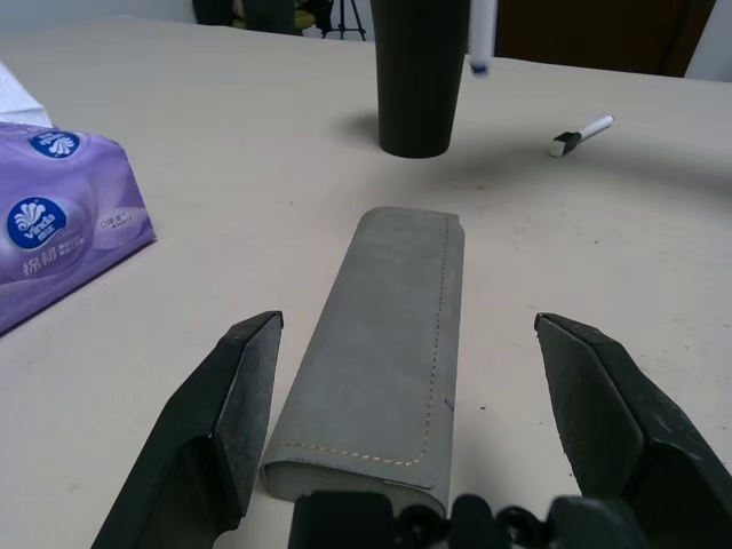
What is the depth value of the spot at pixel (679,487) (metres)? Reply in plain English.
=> The camera is 0.069 m from the spot at pixel (679,487).
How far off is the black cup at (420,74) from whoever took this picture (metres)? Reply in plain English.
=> Depth: 0.321 m.
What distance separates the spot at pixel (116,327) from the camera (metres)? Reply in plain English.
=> The depth is 0.211 m.
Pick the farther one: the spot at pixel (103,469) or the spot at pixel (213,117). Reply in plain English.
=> I'd go with the spot at pixel (213,117).
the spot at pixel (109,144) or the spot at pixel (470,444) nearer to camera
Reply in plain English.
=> Closer: the spot at pixel (470,444)
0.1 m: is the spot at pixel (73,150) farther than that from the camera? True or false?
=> true
